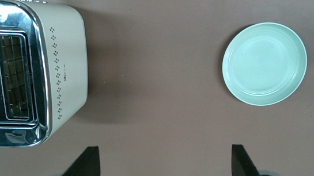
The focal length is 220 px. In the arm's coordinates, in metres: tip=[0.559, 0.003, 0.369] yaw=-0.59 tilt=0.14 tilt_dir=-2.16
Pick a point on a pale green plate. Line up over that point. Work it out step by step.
Pale green plate: at (264, 64)
Going straight down, the gripper lands at: (176, 56)
Offset right in the picture ≈ 0.210 m
Offset up in the picture ≈ -0.023 m
Picture right, in the arm's axes = (cos(yaw), sin(yaw)) = (cos(-0.59), sin(-0.59)) = (0.831, -0.556)
Picture up, in the arm's axes = (-sin(yaw), cos(yaw)) = (0.556, 0.831)
Move = offset right · picture right + offset up · picture up = 0.210 · (0.831, -0.556) + (-0.023) · (0.556, 0.831) = (0.162, -0.136) m
New position = tip + move = (0.559, 0.003) + (0.162, -0.136) = (0.721, -0.133) m
Distance to move = √(0.162² + (-0.136)²) = 0.212 m
Lined up already (within 0.02 m)? 0.212 ≥ 0.02, so no
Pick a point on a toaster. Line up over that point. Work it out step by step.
Toaster: at (35, 72)
Going straight down, the gripper lands at: (176, 56)
Offset right in the picture ≈ -0.220 m
Offset up in the picture ≈ 0.012 m, after correcting for the viewing angle (in raw pixels, the point is below the landing spot)
Picture right, in the arm's axes = (cos(yaw), sin(yaw)) = (cos(-0.59), sin(-0.59)) = (0.831, -0.556)
Picture up, in the arm's axes = (-sin(yaw), cos(yaw)) = (0.556, 0.831)
Move = offset right · picture right + offset up · picture up = -0.220 · (0.831, -0.556) + 0.012 · (0.556, 0.831) = (-0.176, 0.132) m
New position = tip + move = (0.559, 0.003) + (-0.176, 0.132) = (0.383, 0.135) m
Distance to move = √((-0.176)² + 0.132²) = 0.220 m
Lined up already (within 0.02 m)? 0.220 ≥ 0.02, so no
